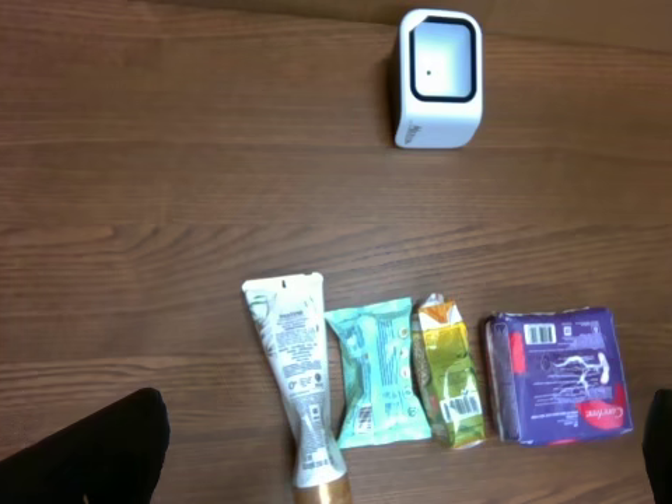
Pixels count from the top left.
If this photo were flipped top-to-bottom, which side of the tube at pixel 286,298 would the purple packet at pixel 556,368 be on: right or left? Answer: right
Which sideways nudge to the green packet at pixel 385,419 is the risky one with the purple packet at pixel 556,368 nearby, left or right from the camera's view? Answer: right
